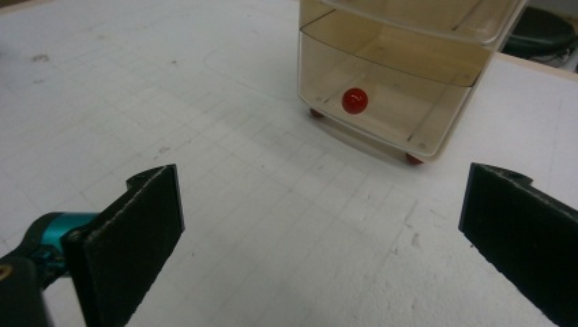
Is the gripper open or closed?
It is open.
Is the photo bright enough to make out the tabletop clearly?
Yes, the lighting is bright enough to see the tabletop's faint grid lines and marks.
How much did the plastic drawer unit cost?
Can't tell from the photo.
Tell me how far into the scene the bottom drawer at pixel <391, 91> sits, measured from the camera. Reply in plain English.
The depth is 189 mm.
